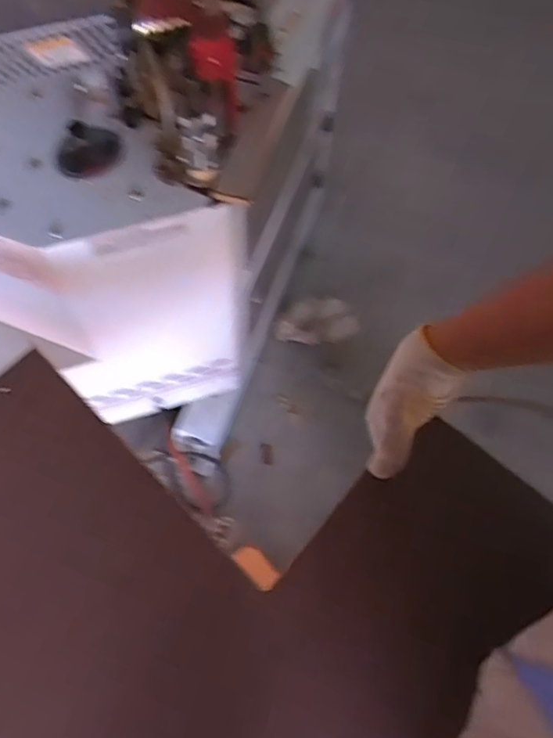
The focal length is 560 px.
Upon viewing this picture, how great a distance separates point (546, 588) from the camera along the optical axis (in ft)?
2.109

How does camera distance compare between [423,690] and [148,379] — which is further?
[148,379]

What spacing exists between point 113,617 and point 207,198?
0.542m

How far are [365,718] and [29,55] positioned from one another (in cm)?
84.6

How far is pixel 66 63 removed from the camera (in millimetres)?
670

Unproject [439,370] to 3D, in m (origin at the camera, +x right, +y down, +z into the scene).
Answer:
(0.164, -0.004, 0.607)

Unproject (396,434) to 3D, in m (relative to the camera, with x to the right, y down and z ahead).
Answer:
(0.117, 0.060, 0.600)

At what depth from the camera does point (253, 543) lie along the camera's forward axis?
146.2 cm

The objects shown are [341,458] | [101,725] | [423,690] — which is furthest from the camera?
[341,458]

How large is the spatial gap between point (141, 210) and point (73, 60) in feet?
0.734

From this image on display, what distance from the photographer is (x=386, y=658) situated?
651 millimetres

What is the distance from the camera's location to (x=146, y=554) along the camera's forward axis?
649 mm

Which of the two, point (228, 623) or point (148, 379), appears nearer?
point (228, 623)

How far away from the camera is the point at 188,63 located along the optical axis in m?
0.710

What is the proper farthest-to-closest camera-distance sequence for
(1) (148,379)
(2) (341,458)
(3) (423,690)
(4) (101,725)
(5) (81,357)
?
(2) (341,458) → (1) (148,379) → (5) (81,357) → (3) (423,690) → (4) (101,725)

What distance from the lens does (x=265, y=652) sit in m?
0.644

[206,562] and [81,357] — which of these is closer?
[206,562]

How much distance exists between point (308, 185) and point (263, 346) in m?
0.531

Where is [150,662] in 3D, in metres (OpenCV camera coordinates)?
(-0.133, 0.293, 0.617)

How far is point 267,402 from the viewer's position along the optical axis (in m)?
1.606

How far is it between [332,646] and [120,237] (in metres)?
0.573

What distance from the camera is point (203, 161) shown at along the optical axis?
2.463ft

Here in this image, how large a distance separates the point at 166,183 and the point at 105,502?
1.495 feet
